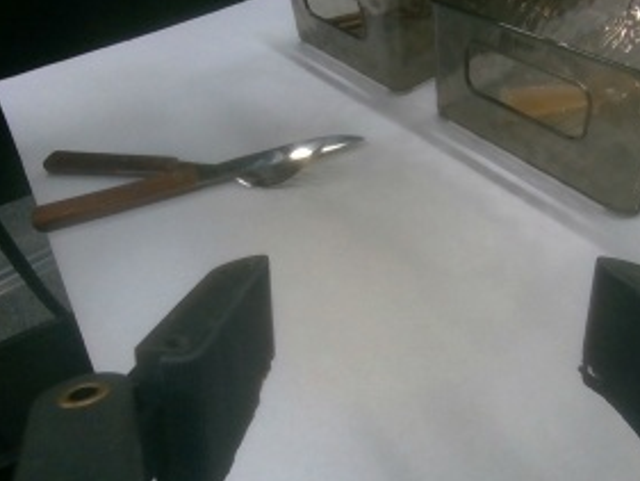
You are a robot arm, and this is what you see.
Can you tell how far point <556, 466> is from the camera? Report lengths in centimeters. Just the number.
16.2
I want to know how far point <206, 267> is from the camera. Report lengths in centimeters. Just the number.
27.0
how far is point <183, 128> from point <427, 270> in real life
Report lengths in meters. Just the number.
0.228
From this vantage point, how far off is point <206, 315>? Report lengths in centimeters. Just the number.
7.9
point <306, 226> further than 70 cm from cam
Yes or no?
no
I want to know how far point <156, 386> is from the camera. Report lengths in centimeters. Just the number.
6.9
